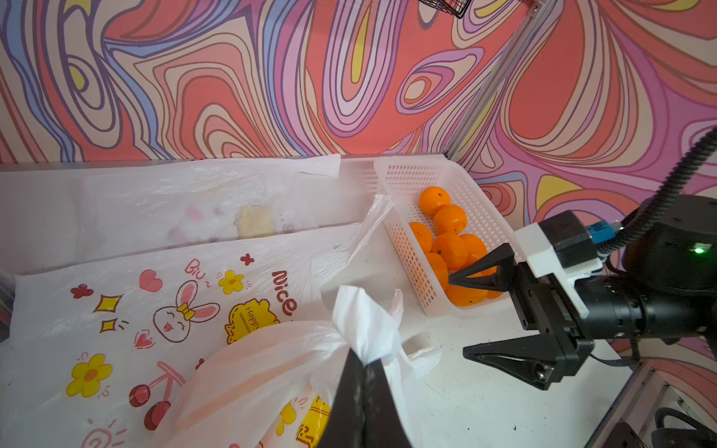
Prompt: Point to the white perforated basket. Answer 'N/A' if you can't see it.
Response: x=411, y=182

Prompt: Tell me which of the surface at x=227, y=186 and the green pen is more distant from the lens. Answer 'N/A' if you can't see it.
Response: N/A

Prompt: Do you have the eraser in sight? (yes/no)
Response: No.

